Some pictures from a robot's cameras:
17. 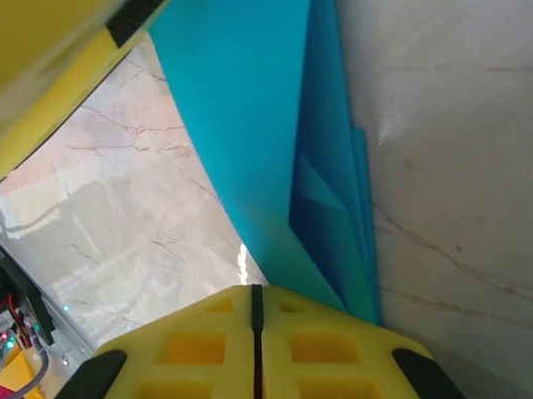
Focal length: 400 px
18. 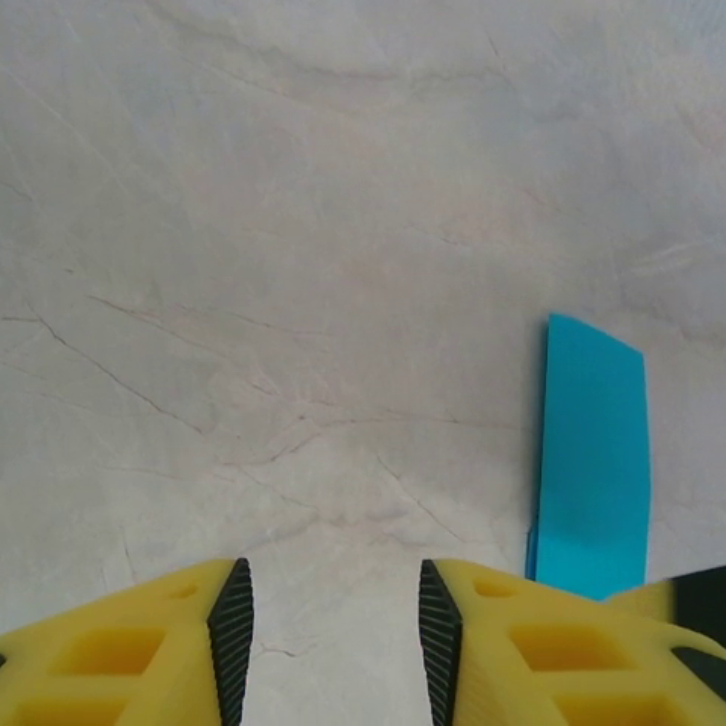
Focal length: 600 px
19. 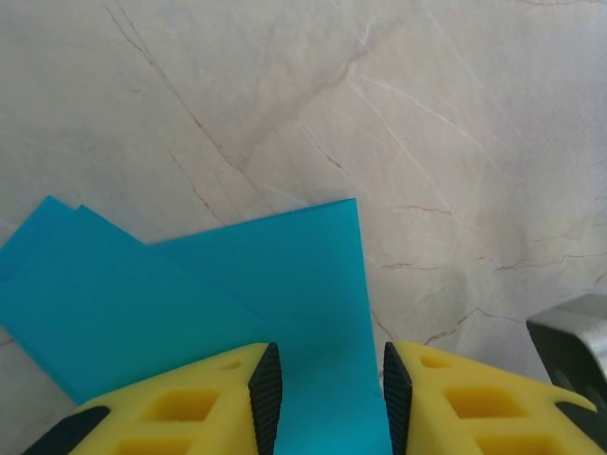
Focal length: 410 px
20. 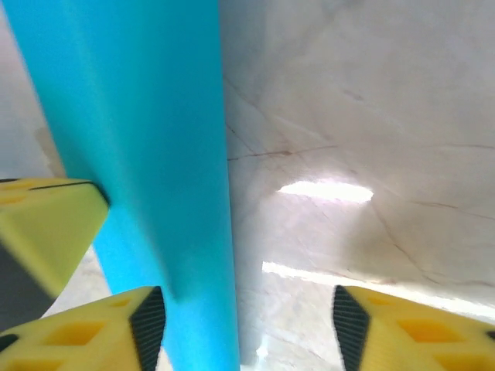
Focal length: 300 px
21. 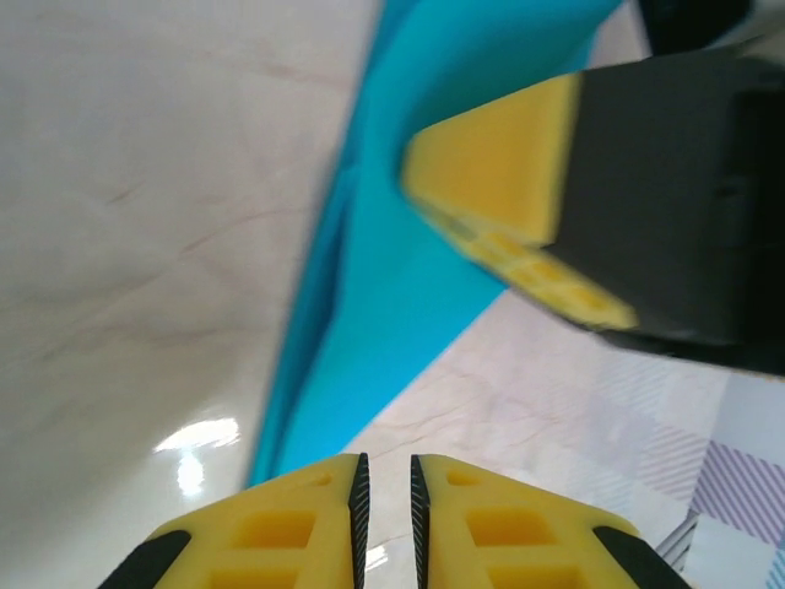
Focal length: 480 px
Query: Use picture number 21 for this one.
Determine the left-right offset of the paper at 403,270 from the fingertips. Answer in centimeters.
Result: Probably 0.4 cm to the right.
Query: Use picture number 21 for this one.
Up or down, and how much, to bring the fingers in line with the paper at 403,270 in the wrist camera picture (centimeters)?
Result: Offset is 2.2 cm up.
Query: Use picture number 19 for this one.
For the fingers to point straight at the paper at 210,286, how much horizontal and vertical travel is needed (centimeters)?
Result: 2.5 cm to the left and 1.9 cm up, roughly.
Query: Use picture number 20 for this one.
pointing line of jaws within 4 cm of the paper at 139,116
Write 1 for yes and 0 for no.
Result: 0
